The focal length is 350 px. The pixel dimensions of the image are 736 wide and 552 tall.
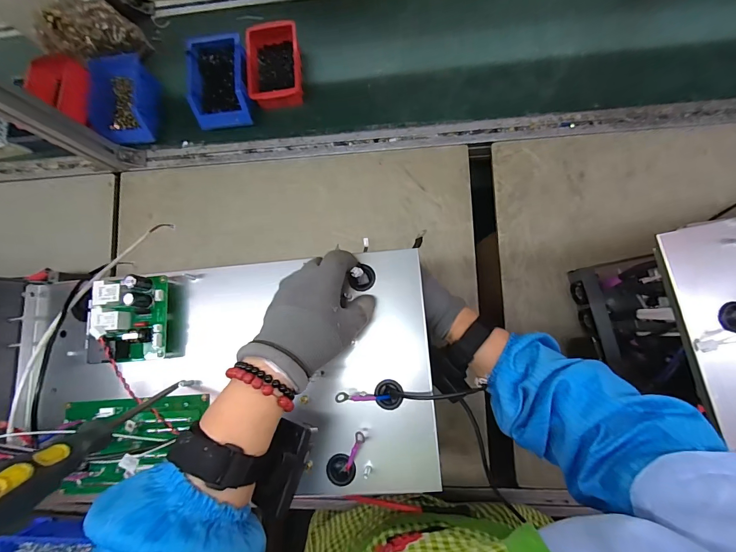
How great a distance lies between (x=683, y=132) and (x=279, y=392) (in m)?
0.759

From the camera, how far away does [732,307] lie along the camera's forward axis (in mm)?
336

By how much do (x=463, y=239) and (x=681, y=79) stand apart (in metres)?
0.479

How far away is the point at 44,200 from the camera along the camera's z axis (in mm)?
748

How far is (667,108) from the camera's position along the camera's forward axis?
614 millimetres

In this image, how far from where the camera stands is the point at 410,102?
0.673 metres

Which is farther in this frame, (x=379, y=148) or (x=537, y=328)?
(x=379, y=148)

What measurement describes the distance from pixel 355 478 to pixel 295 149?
582 millimetres

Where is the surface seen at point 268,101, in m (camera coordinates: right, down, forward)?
(-0.186, -0.329, 0.656)

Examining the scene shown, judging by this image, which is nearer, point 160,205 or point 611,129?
point 611,129

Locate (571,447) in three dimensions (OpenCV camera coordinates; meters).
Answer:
(0.185, 0.155, 0.318)

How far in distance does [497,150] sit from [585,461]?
515mm

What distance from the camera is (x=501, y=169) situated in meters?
0.636

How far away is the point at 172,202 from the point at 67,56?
1.085ft

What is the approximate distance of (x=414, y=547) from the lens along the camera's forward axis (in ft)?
0.921

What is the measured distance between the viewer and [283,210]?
26.62 inches

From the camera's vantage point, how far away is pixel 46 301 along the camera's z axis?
44.1 cm

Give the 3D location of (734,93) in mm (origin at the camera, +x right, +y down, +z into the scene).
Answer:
(635, -317, 606)

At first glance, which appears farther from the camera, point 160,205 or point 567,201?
point 160,205

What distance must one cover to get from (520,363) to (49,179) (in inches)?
38.24

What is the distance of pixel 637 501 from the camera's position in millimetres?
259
